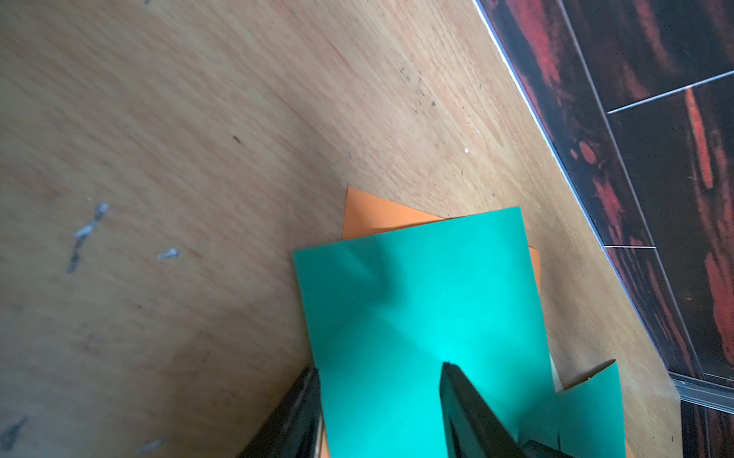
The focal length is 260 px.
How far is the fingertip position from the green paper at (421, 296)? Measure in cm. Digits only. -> 5.0
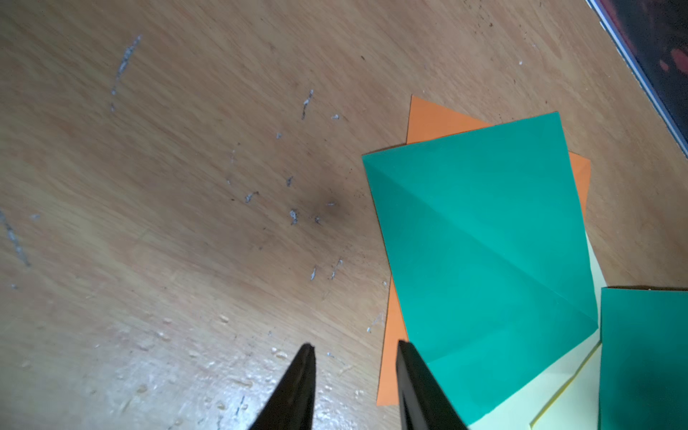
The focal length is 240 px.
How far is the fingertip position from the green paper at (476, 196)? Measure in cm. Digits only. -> 14.3
